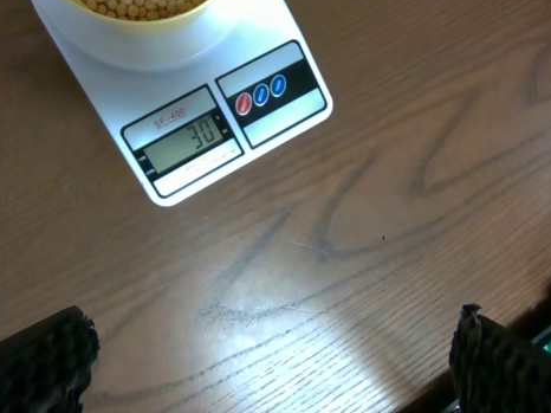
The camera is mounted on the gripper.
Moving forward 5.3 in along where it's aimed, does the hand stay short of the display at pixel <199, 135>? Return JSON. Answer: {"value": true}
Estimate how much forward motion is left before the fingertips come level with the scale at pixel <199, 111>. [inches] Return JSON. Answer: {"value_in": 7.7}
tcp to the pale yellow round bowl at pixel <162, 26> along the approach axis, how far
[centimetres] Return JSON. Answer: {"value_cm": 16.3}
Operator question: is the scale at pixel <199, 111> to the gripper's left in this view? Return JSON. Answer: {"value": true}
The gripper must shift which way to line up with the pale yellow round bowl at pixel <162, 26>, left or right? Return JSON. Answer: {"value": "left"}
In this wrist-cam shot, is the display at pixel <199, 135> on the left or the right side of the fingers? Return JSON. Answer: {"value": "left"}
